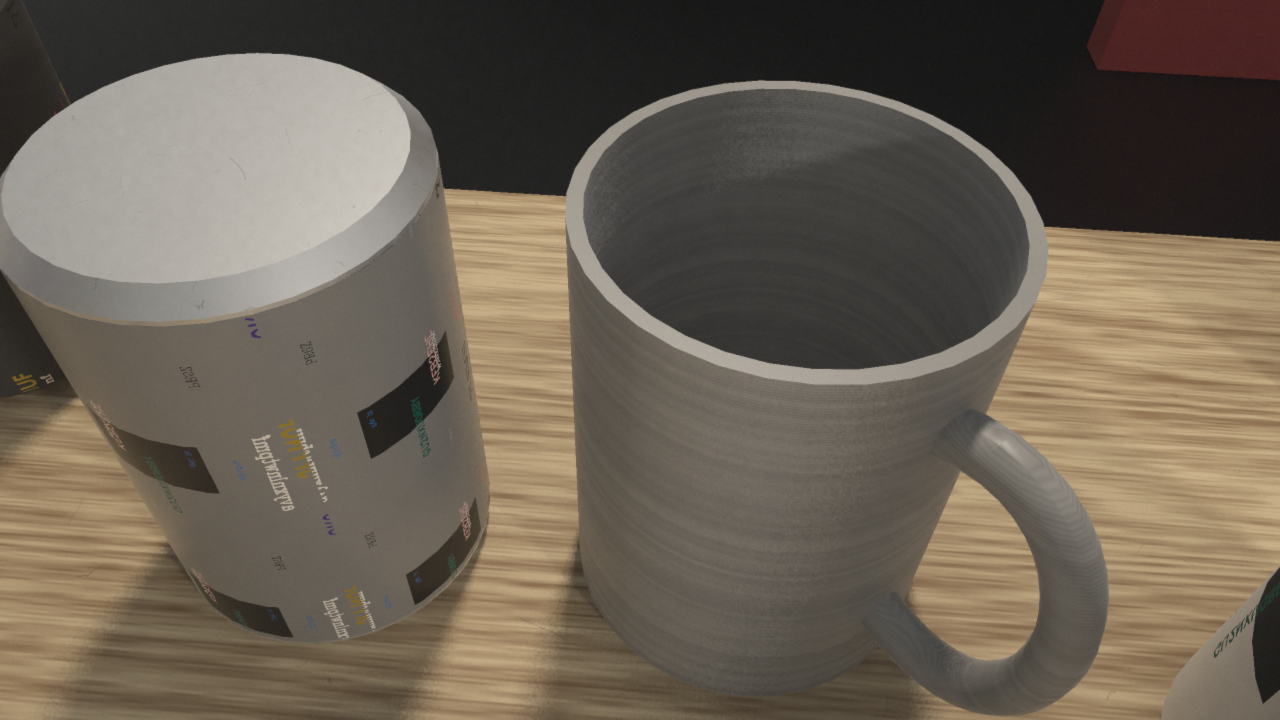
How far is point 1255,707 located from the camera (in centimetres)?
16.9

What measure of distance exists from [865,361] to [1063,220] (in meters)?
1.232

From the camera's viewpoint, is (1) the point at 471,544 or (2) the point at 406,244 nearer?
(2) the point at 406,244

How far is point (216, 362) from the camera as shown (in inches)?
5.90

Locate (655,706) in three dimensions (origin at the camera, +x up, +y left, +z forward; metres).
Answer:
(-0.077, -0.003, 0.213)

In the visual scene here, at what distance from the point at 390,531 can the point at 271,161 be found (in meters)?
0.078

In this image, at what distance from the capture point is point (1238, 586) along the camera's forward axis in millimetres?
237

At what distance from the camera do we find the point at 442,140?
142.6cm

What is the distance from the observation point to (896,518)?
17.1 cm

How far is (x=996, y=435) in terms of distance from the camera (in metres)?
0.150

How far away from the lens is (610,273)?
201mm

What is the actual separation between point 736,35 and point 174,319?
64.07 inches

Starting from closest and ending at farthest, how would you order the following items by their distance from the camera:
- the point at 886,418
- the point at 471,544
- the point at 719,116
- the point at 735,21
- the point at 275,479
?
the point at 886,418, the point at 275,479, the point at 719,116, the point at 471,544, the point at 735,21

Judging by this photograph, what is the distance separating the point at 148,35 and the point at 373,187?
1.728m

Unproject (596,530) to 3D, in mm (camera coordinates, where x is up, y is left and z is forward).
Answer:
(-36, 9, 205)

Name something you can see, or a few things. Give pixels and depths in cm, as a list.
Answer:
- can (263, 330): 14.8 cm

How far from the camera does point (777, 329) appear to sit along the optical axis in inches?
9.48

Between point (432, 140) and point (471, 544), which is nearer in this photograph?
point (432, 140)
